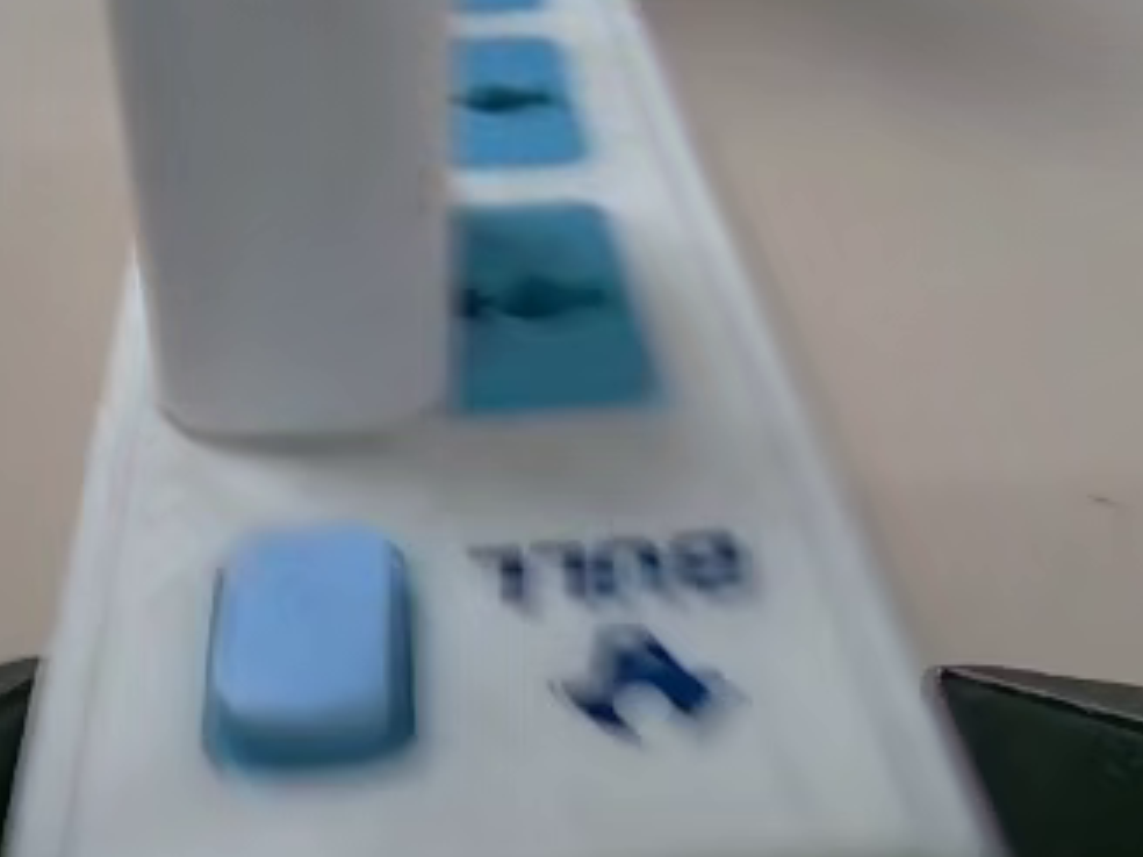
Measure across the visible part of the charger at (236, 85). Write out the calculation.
True size ~ 2.2 cm
Edges: (120, 85), (447, 85)
Apparent size = 447 - 120 = 327 px
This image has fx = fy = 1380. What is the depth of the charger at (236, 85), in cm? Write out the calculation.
Distance from the camera = focal length * true size / apparent size = 1380 * 2.2 / 327 = 9.3 cm
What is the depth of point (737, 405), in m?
0.11
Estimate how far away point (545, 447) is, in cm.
10.5
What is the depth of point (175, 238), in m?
0.10
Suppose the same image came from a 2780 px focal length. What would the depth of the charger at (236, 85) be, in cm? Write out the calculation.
Distance from the camera = focal length * true size / apparent size = 2780 * 2.2 / 327 = 18.7 cm
